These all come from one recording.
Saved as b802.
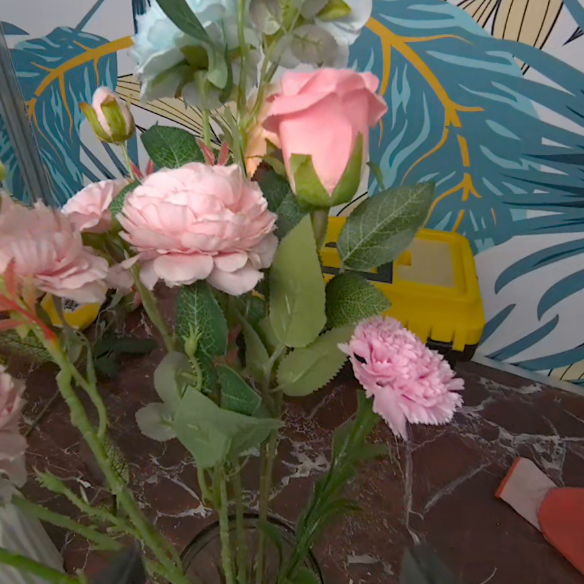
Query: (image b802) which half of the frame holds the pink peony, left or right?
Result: left
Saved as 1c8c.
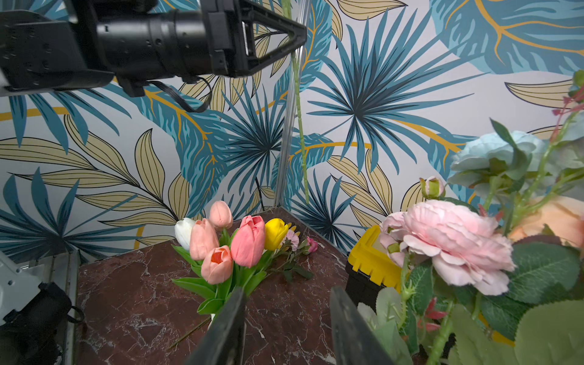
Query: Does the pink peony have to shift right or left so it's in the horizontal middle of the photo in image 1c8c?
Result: left
